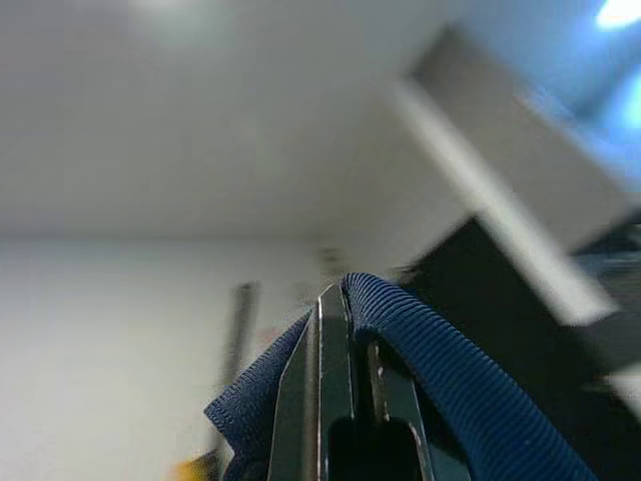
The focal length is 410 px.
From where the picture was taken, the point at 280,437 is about 0.064 metres away.
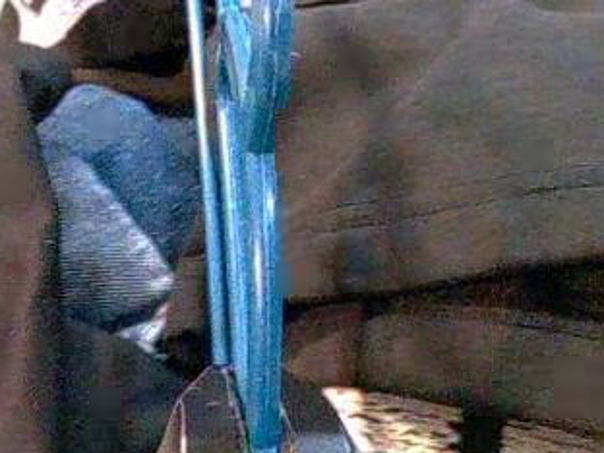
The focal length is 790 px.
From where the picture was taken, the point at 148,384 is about 0.138 metres away.
